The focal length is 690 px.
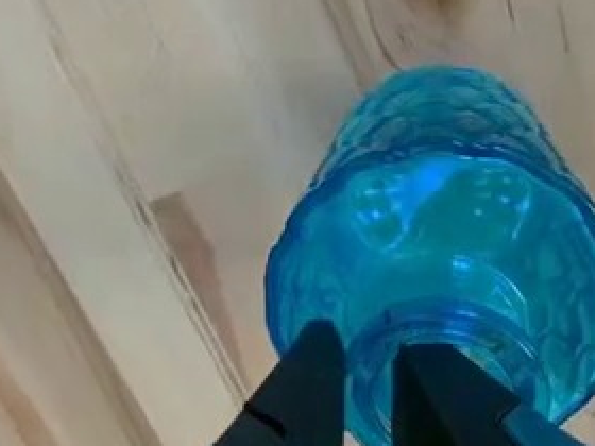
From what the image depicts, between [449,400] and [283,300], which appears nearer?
[449,400]

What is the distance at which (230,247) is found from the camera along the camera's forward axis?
0.786 ft

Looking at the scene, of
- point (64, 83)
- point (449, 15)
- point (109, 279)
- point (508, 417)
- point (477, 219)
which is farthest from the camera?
point (109, 279)

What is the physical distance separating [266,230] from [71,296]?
0.081 m

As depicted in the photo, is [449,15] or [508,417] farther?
[449,15]

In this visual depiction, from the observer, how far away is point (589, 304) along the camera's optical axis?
117mm

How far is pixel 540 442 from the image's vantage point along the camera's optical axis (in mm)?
66

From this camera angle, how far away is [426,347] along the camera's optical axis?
3.66 inches

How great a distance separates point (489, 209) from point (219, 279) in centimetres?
14.4

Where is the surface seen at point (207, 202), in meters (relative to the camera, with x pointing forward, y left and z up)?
(0.234, 0.030, 0.007)

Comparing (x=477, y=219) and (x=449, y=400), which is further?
(x=477, y=219)

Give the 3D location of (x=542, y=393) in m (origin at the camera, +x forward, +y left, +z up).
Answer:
(0.110, -0.039, -0.028)

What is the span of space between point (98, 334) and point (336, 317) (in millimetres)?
165

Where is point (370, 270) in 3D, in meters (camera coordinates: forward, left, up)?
(0.119, -0.013, -0.008)

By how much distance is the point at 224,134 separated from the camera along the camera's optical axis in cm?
22.4

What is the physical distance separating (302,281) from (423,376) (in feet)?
0.142

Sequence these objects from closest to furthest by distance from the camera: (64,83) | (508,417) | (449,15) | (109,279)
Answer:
(508,417) < (449,15) < (64,83) < (109,279)

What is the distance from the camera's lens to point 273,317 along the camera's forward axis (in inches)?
5.04

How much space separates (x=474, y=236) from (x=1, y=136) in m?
0.180

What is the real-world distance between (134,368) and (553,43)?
0.609ft

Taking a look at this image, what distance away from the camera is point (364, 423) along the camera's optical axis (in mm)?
97

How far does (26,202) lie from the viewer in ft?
0.799

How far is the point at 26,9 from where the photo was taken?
217 mm
